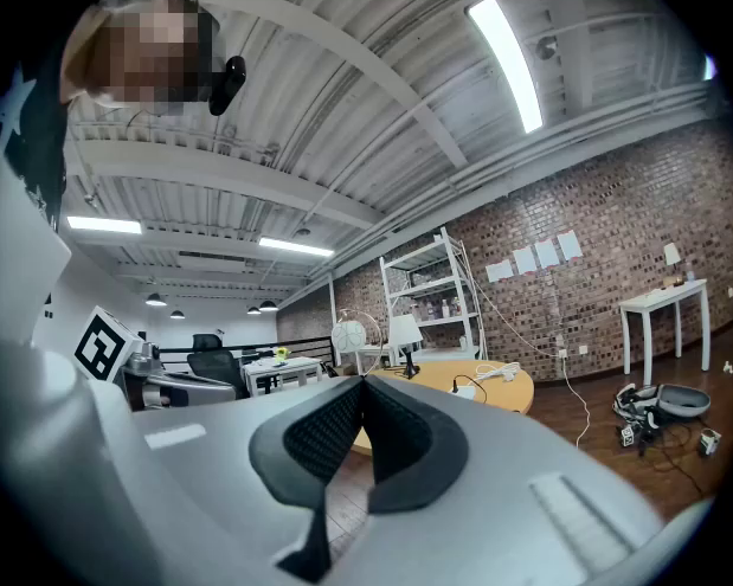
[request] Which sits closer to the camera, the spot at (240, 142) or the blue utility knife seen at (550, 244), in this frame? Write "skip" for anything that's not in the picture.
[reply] skip
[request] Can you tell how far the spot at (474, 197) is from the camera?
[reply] 1.85 meters
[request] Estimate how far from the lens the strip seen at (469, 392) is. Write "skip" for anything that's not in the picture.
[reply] 0.51 meters
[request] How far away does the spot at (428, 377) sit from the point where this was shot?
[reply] 0.85 meters
